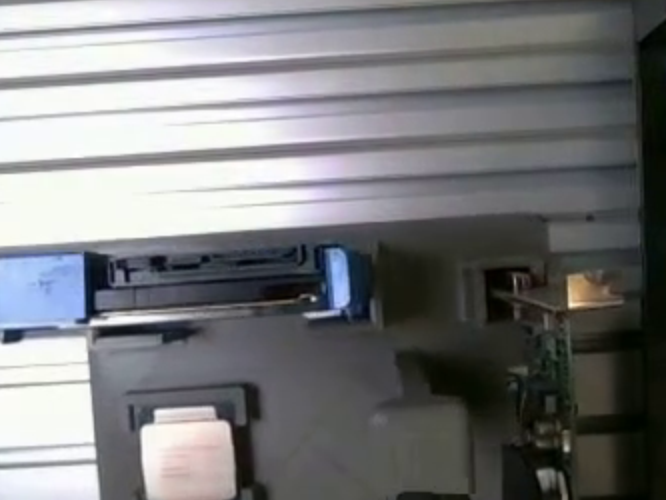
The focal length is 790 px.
Operator: Which has the larger depth value, the blue bracket @ (347, 283) or the cpu @ (187, 463)? Reply in plain English.
Robot: The cpu is the farther one.
Operator: Distance of pixel (17, 99) from the lens? Reply in plain English.
Robot: Looks like 14.9 inches.
Operator: For this image, determine the depth of pixel (493, 89). Reply in plain English.
Robot: Maybe 14.5 inches.
